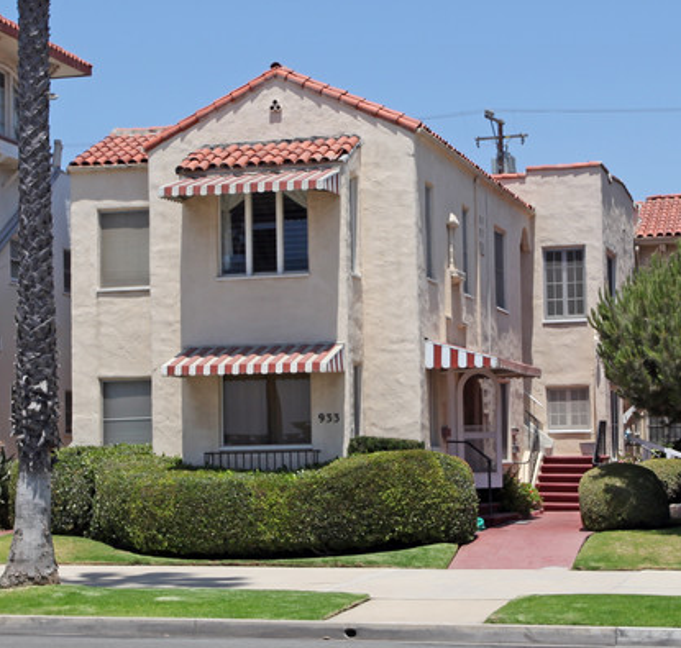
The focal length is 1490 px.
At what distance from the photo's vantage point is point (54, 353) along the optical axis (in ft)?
61.8

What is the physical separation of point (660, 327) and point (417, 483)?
14.0ft

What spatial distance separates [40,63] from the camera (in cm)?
1880

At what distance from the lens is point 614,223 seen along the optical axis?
3387cm

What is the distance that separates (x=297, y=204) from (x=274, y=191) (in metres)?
0.97

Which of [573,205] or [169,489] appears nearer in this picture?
[169,489]

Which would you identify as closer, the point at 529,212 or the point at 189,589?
the point at 189,589

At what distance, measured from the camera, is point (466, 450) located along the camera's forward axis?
2763cm

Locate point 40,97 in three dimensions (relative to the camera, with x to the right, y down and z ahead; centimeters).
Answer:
(-374, -283, 1869)

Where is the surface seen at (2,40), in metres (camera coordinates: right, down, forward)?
(-6.72, -5.65, 29.79)

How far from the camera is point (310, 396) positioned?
79.9 feet

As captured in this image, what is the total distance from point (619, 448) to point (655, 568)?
13139 millimetres

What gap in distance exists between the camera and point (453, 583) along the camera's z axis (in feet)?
62.4

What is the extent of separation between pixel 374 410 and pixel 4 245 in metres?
9.68

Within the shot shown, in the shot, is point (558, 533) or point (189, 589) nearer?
point (189, 589)

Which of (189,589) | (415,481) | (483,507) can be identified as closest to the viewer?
(189,589)

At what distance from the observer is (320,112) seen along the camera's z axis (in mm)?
25267

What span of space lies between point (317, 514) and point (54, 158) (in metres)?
14.3

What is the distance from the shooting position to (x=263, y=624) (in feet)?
49.4

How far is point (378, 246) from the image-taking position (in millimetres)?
24978

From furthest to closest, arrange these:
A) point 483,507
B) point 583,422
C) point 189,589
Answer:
1. point 583,422
2. point 483,507
3. point 189,589

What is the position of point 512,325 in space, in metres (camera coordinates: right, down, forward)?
(3.66, 0.04, 31.63)

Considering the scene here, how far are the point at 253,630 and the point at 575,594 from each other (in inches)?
154
